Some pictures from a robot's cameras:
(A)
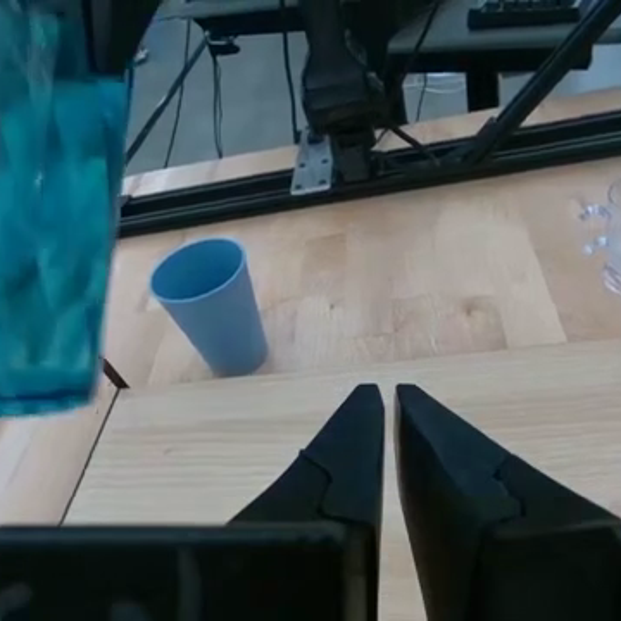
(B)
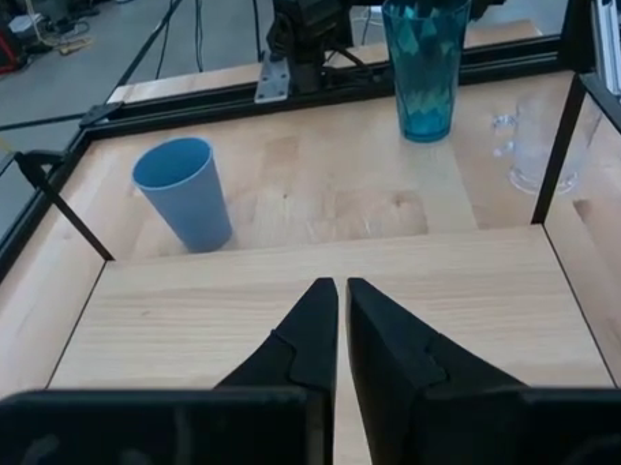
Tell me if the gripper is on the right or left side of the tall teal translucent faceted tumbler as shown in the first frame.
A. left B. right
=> B
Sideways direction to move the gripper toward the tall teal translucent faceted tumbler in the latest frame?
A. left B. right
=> B
